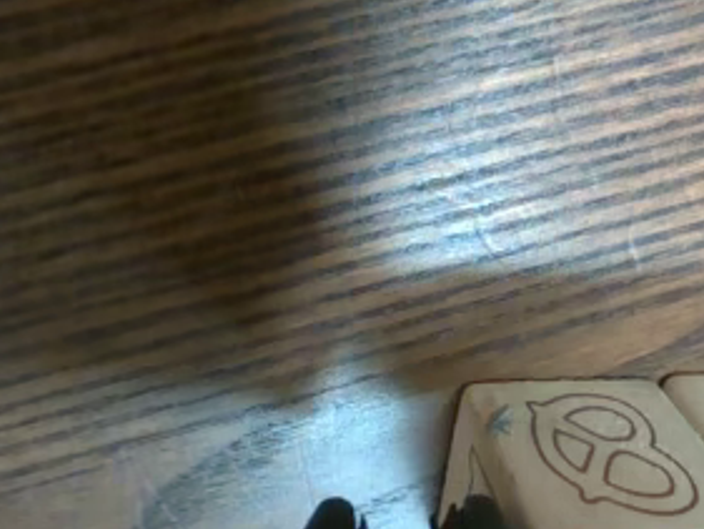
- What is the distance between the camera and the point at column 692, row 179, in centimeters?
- About 10.2 cm from the camera.
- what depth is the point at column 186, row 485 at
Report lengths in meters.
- I'd estimate 0.113 m.
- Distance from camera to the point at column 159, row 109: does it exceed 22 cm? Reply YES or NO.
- NO
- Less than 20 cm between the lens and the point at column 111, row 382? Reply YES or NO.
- YES
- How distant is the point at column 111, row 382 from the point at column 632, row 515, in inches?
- Straight line: 2.5 in.
